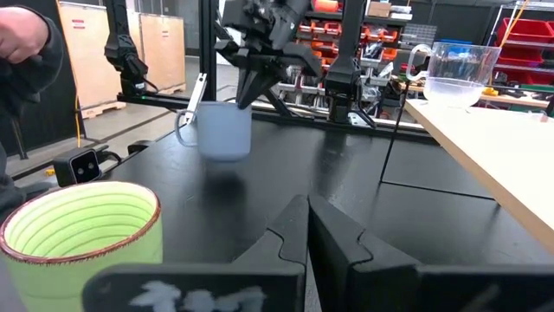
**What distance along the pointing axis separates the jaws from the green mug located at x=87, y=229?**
8.4 centimetres more.

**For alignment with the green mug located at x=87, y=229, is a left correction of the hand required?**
yes

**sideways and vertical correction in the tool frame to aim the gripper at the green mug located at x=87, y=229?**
It's 15.7 centimetres to the left and 7.1 centimetres down.

